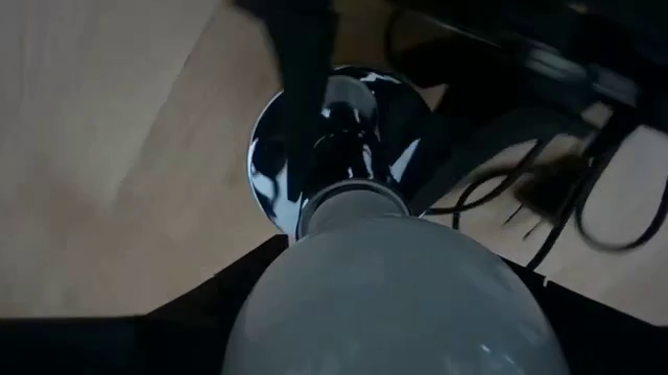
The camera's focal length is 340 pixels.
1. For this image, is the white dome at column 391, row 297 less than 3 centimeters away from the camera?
no
